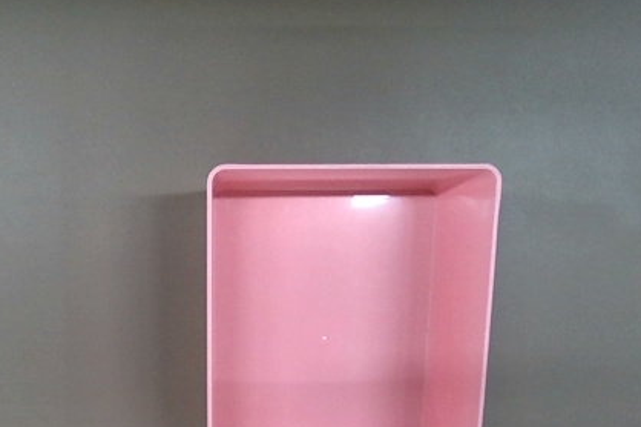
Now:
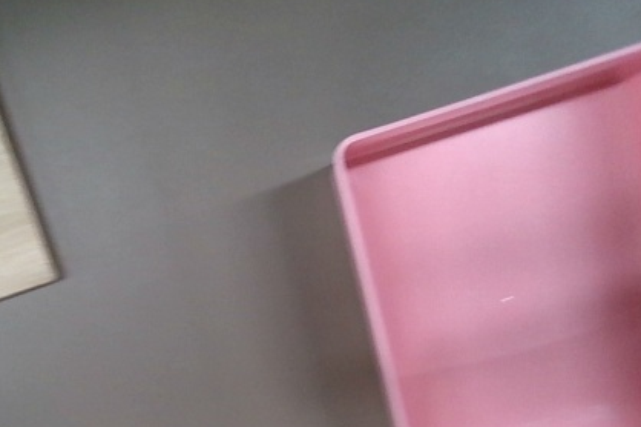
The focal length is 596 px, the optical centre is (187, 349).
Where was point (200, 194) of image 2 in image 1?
[98, 180]
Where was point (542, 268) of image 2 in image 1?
[353, 320]
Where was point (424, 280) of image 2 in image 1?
[262, 305]
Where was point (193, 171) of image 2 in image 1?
[98, 159]
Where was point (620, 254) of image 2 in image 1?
[412, 326]
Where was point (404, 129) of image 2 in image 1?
[266, 173]
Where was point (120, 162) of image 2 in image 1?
[37, 132]
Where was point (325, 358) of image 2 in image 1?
[168, 349]
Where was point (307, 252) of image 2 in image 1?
[175, 255]
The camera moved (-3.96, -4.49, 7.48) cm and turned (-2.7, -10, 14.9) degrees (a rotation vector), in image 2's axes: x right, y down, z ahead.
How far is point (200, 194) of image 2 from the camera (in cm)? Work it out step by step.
In image 1: (98, 180)
Lens distortion: small
Without the rotation = (98, 180) rotated by (2.7, 10, -14.9) degrees = (157, 168)
Parallax in x = 157 - 200 = -43 px
Pixels from centre = 157 - 187 = -30 px
Depth = (focal length × move right - pixels from centre × move ahead) / parallax = (596 × (-3.96) - (-30) × 7.48) / (-43) = (-2360.16 - (-224.4)) / (-43) = -2135.76 / (-43) = 49.7 cm
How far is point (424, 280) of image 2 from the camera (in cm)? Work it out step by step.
In image 1: (262, 305)
Lens distortion: small
Without the rotation = (262, 305) rotated by (2.7, 10, -14.9) degrees = (352, 242)
Parallax in x = 352 - 424 = -72 px
Pixels from centre = 352 - 187 = 165 px
Depth = (focal length × move right - pixels from centre × move ahead) / parallax = (596 × (-3.96) - 165 × 7.48) / (-72) = (-2360.16 - 1234.2) / (-72) = -3594.36 / (-72) = 49.9 cm
